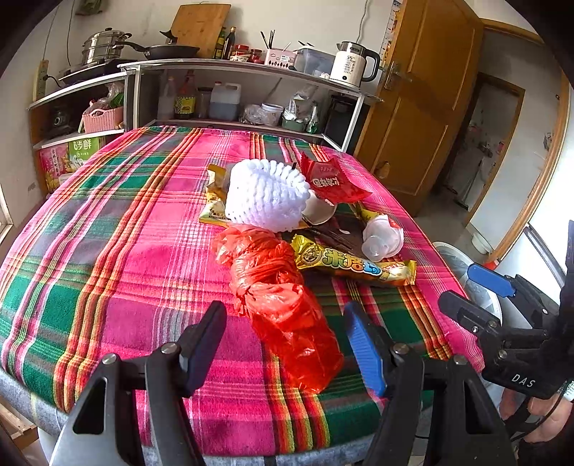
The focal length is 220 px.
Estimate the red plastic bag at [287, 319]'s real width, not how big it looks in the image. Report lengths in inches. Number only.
1.4
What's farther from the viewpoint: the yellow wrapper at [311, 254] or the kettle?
kettle
